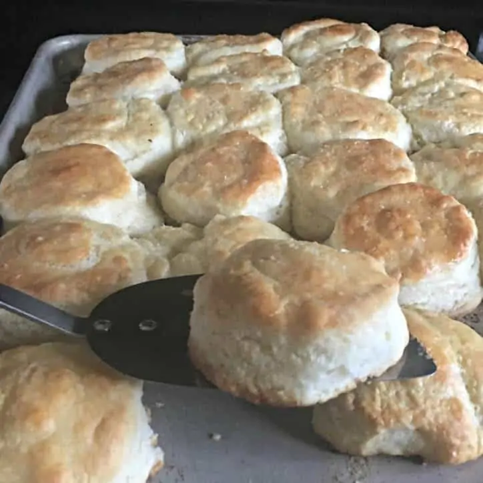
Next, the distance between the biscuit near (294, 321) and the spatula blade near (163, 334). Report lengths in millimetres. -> That's roughly 57 mm.
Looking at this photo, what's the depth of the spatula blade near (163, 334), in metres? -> It's roughly 0.417 m from the lens.
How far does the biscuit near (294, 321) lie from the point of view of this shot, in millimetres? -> Looks like 382 mm.
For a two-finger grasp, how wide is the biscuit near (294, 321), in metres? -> Around 0.070 m, I'd say.
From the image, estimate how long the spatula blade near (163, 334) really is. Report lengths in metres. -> Probably 0.123 m.
